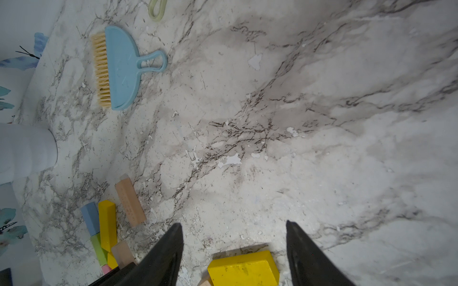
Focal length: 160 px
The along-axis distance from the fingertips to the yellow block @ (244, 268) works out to 5 cm.
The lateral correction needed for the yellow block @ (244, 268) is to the right.
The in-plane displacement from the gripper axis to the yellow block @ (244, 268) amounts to 2 cm right and 13 cm down.
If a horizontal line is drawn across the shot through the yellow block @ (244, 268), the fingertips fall above it.
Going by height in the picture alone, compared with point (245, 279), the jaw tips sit higher.
